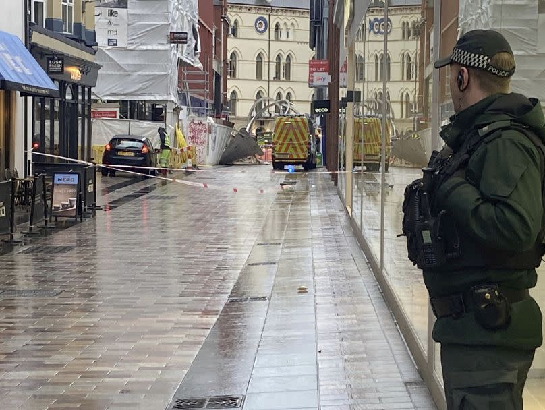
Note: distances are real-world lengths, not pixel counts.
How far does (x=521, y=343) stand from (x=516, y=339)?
3cm

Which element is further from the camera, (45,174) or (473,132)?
(45,174)

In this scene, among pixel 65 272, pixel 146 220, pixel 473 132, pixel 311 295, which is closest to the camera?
pixel 473 132

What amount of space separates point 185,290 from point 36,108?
1379 centimetres

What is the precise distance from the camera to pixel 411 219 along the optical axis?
326cm

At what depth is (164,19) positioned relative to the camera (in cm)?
4269

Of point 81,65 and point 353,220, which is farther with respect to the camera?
point 81,65

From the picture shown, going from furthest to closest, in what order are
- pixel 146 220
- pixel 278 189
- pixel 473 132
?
pixel 278 189 → pixel 146 220 → pixel 473 132

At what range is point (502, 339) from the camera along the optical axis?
3.11m

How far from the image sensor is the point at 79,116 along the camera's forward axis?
84.3 feet

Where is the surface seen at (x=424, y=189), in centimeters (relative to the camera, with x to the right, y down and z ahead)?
(52, -5, 325)

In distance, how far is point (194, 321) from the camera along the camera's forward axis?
27.9ft

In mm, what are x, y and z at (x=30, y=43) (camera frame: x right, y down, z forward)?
(-5520, -3677, 21438)

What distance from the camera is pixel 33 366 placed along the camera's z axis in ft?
22.5

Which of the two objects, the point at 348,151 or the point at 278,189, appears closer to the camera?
the point at 348,151

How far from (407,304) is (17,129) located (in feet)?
49.9

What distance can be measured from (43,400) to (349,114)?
1235cm

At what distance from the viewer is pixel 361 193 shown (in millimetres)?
13148

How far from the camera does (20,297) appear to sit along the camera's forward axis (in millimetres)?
9688

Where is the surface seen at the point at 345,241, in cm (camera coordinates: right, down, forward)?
(111, 56, 1436)

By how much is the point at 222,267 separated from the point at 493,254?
9007mm

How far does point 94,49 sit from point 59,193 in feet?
38.5

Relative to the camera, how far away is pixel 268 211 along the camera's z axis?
20.6m
